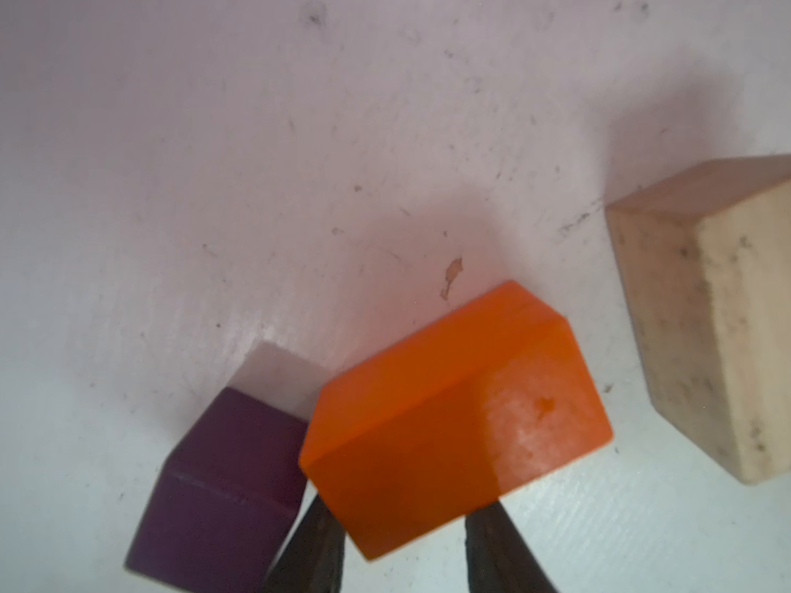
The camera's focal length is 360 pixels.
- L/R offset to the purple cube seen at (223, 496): 3.7 centimetres to the left.
